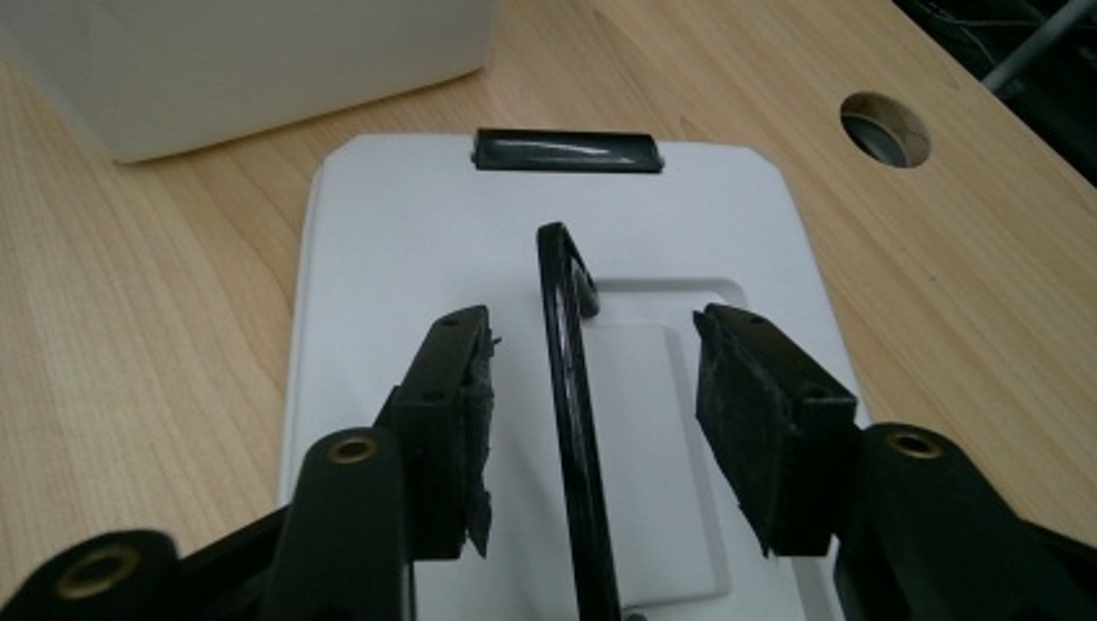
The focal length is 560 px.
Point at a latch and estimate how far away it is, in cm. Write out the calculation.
Position in the image: (565, 148)
Edges: (474, 151), (658, 151)
Span in pixels = 658 - 474 = 184 px
True span ≈ 6.8 cm
Distance = focal length × true span / span in pixels = 560 × 6.8 / 184 = 20.7 cm
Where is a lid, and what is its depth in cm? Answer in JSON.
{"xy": [389, 234], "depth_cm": 17.9}
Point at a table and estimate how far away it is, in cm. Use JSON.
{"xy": [128, 389], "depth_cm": 17.1}
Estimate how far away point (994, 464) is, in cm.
21.2
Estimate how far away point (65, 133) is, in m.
0.203
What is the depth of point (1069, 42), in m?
1.459
